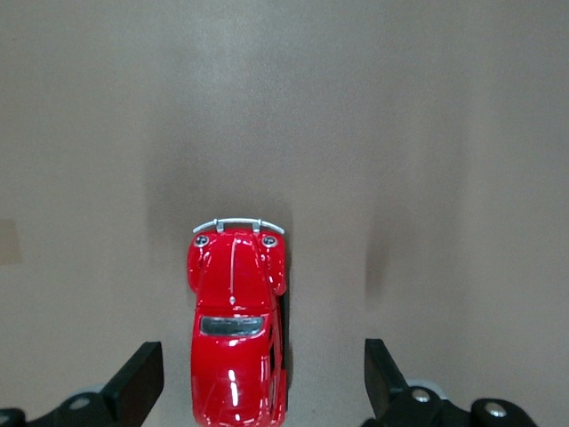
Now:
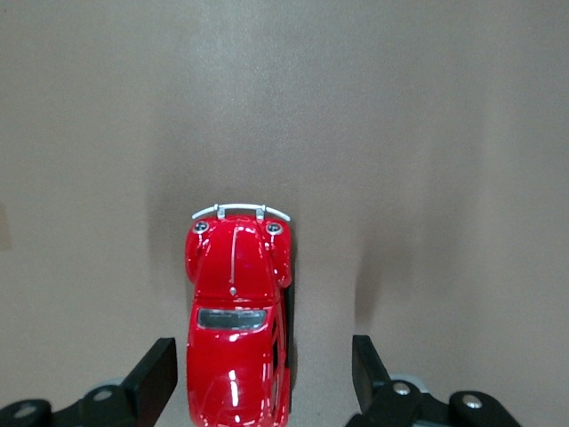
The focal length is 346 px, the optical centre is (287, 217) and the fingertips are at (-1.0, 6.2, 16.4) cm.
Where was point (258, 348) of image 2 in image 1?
[256, 352]
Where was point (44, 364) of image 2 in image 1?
[54, 370]
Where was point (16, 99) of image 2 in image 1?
[24, 121]
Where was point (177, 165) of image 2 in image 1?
[178, 182]
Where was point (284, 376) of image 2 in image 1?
[281, 377]
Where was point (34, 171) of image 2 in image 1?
[42, 188]
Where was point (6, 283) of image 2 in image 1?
[17, 294]
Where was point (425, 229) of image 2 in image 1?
[417, 227]
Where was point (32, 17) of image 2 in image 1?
[39, 44]
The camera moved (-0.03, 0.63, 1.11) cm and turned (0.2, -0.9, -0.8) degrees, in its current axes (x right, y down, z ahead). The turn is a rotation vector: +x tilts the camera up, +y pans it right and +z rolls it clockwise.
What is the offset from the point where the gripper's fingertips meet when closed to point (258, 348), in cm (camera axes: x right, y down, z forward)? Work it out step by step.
In image 1: (256, 352)
Lens distortion: small
Corrected for the turn = (256, 352) rotated by (-0.2, 0.9, 0.8) degrees = (260, 353)
Disparity in y = 353 - 348 = 5 px, too small to triangulate
Estimated depth ≈ 12.6 cm
Right of the camera = (x - centre x) · depth / focal length = (258 - 287) · 12.6 / 346 = -1.1 cm
Down from the camera = (y - centre y) · depth / focal length = (348 - 217) · 12.6 / 346 = 4.8 cm
Offset = (right, down, depth) - fingertips = (-1.1, 4.8, 12.6) - (-1.0, 6.2, 16.4) = (-0.1, -1.4, -3.8) cm
Between the fingers? maybe
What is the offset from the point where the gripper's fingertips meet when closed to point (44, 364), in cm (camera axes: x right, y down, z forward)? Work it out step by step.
In image 1: (54, 370)
Lens distortion: small
Corrected for the turn = (54, 370) rotated by (-0.2, 0.9, 0.8) degrees = (59, 367)
Disparity in x = 59 - 44 = 15 px
Pixels from centre = 59 - 287 = -228 px
Depth = (focal length · move right - pixels from centre · move ahead) / disparity = (346 · (-0.03) - (-228) · 1.11) / 15 = (-10.38 - (-253.08)) / 15 = 242.7 / 15 = 16.2 cm
Right of the camera ≈ -11.5 cm
Down from the camera ≈ 7.0 cm
Offset = (right, down, depth) - fingertips = (-11.5, 7.0, 16.2) - (-1.0, 6.2, 16.4) = (-10.5, 0.8, -0.2) cm
Between the fingers? no
